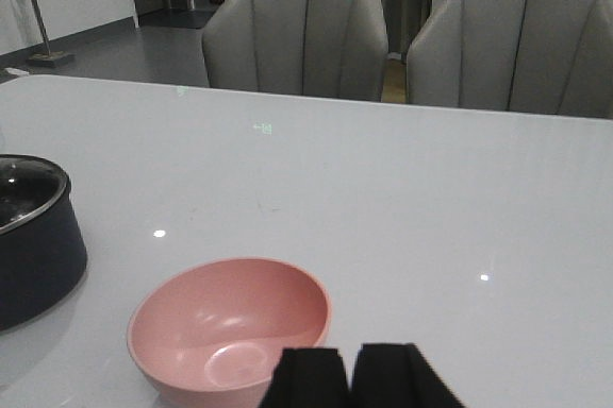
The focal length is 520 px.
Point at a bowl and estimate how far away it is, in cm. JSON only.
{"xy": [209, 335], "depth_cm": 40.0}
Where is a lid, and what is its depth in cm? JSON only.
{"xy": [34, 183], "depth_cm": 51.0}
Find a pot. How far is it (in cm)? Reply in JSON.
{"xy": [44, 255], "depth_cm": 42.4}
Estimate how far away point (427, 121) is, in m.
0.822
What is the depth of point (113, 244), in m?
0.537
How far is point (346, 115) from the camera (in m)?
0.849
